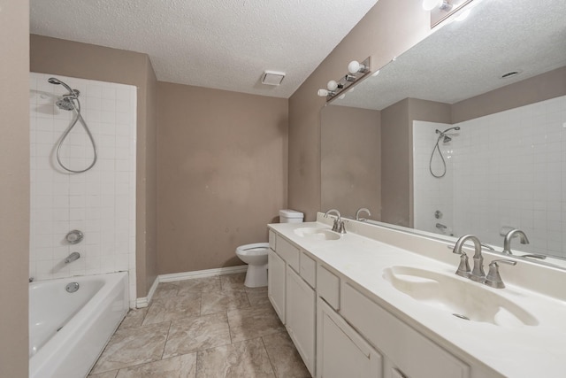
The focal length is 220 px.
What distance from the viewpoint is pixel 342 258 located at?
1103mm

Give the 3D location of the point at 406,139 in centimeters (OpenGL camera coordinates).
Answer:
(77, 31, -135)

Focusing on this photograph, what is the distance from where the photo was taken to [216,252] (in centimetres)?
274

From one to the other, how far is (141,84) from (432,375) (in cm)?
266

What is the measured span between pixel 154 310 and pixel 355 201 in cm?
203

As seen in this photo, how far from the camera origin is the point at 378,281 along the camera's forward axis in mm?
833

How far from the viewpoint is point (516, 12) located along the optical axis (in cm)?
85

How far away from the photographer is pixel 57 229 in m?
1.83

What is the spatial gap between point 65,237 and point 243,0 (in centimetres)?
233

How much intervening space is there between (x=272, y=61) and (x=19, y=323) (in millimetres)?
2316

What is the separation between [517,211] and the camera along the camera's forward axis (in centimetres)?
86

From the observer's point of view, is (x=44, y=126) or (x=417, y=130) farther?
(x=44, y=126)

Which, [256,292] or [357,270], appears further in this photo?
[256,292]

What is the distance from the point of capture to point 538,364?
43cm

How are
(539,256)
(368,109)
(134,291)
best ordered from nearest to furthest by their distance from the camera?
(539,256) < (368,109) < (134,291)

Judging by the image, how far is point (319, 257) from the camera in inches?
44.1

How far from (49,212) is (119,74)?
1.33m

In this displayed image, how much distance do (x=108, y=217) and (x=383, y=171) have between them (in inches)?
92.0

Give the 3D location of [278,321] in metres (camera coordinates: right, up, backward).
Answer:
(-0.04, -1.10, -1.82)

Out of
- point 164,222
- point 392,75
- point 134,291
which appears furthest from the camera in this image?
point 164,222

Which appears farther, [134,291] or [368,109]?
[134,291]

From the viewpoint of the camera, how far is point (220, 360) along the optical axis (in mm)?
1405

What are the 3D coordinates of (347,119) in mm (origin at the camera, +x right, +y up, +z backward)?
(540, 581, -1835)
